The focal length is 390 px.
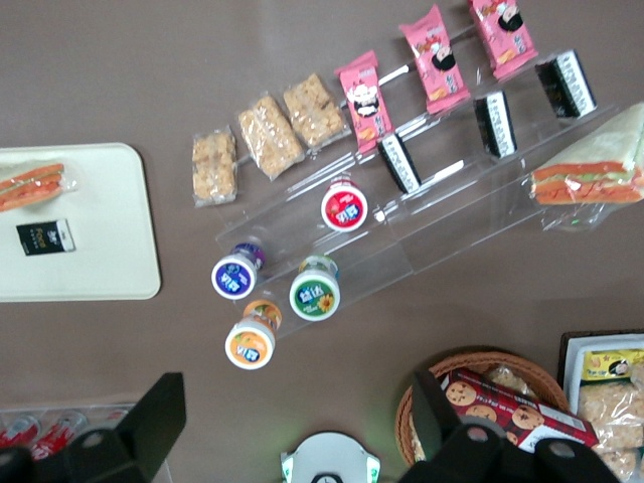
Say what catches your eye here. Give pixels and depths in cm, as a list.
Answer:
- green gum [315, 294]: 42.4 cm
- tray [100, 230]: 65.8 cm

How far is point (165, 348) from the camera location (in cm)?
71.2

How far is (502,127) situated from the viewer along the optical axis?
0.45 meters

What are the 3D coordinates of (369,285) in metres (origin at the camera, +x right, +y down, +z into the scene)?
(0.073, 0.073, 0.658)

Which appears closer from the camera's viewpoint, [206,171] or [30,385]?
[206,171]

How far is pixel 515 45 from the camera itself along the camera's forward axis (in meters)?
0.50

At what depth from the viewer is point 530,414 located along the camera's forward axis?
60.3 cm

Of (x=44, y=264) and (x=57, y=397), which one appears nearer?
(x=44, y=264)

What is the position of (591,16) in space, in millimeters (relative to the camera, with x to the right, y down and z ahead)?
(373, -318, 541)

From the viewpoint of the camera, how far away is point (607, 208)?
45.6 centimetres

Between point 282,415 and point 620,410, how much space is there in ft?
1.91

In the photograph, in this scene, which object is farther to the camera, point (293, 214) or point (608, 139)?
point (293, 214)

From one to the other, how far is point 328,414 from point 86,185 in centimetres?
58.9

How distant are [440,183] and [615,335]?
1.294 ft

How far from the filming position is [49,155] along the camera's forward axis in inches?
24.69

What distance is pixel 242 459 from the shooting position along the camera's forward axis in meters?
0.77

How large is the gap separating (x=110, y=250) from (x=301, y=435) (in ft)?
1.61

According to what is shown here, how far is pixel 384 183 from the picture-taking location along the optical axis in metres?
0.61
